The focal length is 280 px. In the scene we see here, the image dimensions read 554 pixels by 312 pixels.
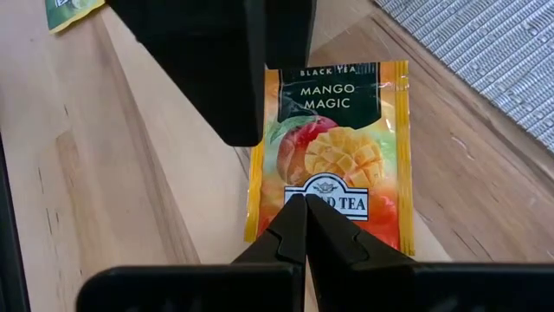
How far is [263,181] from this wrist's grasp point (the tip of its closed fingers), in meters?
0.020

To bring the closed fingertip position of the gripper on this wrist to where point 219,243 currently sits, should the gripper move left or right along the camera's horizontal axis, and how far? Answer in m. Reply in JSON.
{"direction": "left", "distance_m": 0.037}

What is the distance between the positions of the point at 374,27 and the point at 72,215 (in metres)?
0.175

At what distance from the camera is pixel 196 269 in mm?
35

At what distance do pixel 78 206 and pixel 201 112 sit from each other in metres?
0.109

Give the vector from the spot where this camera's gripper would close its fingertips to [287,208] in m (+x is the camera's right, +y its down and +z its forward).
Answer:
(-0.009, -0.002, -0.019)

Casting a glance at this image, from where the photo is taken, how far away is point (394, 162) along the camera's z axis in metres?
0.103

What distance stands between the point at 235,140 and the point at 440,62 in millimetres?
88

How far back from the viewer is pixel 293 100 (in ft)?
0.387

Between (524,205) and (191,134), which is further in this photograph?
(191,134)

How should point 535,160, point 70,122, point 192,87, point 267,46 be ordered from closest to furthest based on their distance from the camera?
1. point 192,87
2. point 535,160
3. point 267,46
4. point 70,122

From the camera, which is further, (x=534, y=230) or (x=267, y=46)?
(x=267, y=46)

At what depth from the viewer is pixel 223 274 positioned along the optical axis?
34mm

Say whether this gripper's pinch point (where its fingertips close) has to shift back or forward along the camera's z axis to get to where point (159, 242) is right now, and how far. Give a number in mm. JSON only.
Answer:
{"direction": "forward", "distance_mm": 18}

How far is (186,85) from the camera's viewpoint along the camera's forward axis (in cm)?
7.6

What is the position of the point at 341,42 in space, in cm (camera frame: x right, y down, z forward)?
(2.7, -5.2, 12.7)

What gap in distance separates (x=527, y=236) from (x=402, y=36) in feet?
0.289

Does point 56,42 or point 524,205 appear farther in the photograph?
point 56,42

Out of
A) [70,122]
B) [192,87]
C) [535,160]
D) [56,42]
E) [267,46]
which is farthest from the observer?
[56,42]

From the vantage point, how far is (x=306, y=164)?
0.359 feet

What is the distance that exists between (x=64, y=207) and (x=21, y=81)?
0.100 m

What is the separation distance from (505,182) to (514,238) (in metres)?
0.019

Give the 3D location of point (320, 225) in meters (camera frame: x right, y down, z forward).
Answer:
(0.011, 0.019, 0.078)

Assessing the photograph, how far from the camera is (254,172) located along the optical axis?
115 mm

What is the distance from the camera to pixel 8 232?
15.2 centimetres

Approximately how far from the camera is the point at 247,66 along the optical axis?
0.069 m

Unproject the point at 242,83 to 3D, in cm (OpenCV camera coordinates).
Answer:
(-1.0, -1.9, 7.3)
